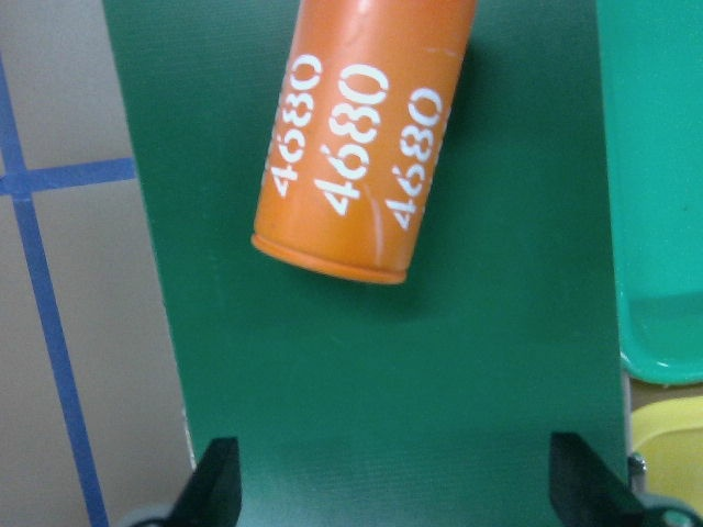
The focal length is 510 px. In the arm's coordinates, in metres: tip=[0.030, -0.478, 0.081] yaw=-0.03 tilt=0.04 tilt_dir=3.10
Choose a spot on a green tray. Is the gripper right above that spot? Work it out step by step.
Green tray: at (650, 38)
Going straight down, the gripper lands at: (389, 424)
Error right in the image ≈ 0.116 m
Error up in the image ≈ 0.143 m
Image right, in the arm's axes = (cos(yaw), sin(yaw)) = (cos(-0.03), sin(-0.03)) = (1.000, -0.030)
Image up, in the arm's axes = (-sin(yaw), cos(yaw)) = (0.030, 1.000)
Move = error right · image right + error up · image up = 0.116 · (1.000, -0.030) + 0.143 · (0.030, 1.000) = (0.120, 0.140) m
Target = tip + move = (0.030, -0.478) + (0.120, 0.140) = (0.150, -0.338) m
Length of the move = √(0.120² + 0.140²) = 0.184 m
Lined up (within 0.02 m)? 0.184 ≥ 0.02, so no
